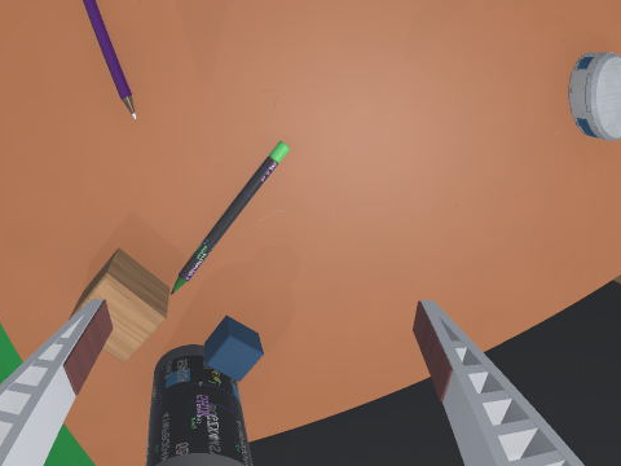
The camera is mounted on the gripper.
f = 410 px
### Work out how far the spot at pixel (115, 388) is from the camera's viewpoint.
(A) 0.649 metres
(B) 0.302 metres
B

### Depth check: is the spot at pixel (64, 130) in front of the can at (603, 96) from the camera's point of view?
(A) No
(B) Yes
B

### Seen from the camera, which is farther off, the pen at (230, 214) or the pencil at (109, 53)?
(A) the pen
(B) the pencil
A

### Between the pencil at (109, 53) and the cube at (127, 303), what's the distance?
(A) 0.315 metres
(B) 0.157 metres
B

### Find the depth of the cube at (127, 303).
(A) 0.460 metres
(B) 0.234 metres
B

